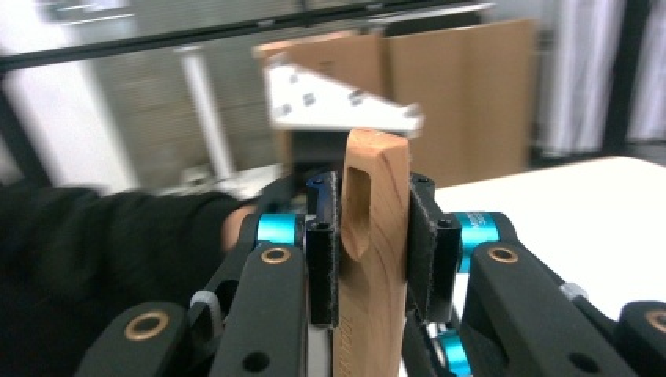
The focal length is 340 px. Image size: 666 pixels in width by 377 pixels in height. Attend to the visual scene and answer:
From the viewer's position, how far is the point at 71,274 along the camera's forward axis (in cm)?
32.2

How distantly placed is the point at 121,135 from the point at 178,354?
264.5cm

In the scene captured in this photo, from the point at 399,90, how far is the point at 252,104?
1.137 m

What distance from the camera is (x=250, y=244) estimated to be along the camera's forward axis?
3.21 inches

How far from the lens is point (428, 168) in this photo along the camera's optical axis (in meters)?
1.914

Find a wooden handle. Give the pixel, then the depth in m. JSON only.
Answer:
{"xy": [376, 228], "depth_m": 0.087}

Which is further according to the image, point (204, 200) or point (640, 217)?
point (640, 217)

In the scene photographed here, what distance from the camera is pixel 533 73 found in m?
1.786

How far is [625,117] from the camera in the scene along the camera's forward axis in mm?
1187

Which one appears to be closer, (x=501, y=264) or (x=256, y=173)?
(x=501, y=264)

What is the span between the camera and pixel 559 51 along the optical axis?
168.4cm

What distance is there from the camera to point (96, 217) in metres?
0.341

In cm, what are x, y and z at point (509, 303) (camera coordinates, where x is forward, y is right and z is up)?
(5.6, 2.9, -1.9)

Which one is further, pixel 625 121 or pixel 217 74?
pixel 217 74

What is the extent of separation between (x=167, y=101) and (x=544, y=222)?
92.09 inches

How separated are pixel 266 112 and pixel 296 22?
4.745 ft

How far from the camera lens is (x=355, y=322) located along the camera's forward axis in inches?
3.90

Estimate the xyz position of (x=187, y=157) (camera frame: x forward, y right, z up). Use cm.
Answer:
(240.5, -102.3, 21.2)
